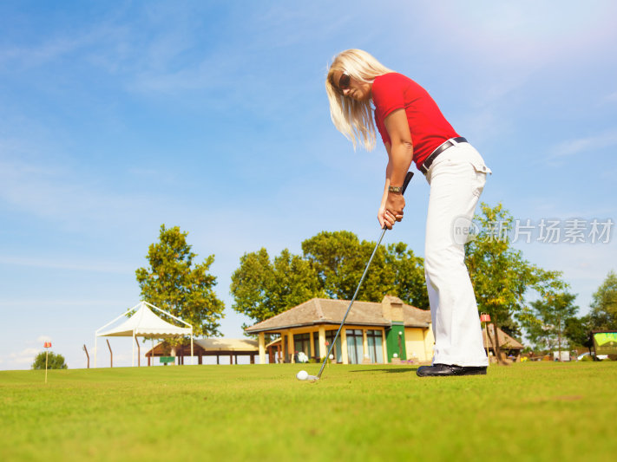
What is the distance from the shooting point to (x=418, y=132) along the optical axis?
4522 millimetres

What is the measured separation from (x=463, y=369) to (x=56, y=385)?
4.40 metres

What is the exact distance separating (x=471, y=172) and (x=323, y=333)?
29733 millimetres

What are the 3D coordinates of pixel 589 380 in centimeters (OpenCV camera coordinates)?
(167, 89, 295)

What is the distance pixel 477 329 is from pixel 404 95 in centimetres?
222

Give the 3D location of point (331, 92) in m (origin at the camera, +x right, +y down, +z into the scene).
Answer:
(0.25, -1.48, 5.24)

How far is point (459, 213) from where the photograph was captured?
13.5ft

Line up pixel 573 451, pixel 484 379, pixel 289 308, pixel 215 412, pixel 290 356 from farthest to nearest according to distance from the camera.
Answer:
1. pixel 289 308
2. pixel 290 356
3. pixel 484 379
4. pixel 215 412
5. pixel 573 451

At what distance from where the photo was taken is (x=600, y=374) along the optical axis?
3.48m

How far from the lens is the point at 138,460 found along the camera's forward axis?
117 cm

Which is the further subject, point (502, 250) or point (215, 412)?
point (502, 250)

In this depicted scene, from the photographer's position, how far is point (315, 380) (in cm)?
421

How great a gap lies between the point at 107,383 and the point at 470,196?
184 inches

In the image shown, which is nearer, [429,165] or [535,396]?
[535,396]

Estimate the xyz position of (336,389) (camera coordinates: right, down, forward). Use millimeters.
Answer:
(167, 958, 2957)

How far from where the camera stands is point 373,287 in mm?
42970

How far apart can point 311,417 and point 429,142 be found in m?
3.28

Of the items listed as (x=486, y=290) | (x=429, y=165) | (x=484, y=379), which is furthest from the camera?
(x=486, y=290)

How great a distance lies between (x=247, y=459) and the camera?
114cm

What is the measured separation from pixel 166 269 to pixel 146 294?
237 centimetres

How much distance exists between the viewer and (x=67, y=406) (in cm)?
255

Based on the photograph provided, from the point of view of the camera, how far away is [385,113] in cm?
441

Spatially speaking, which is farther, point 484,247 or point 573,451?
point 484,247
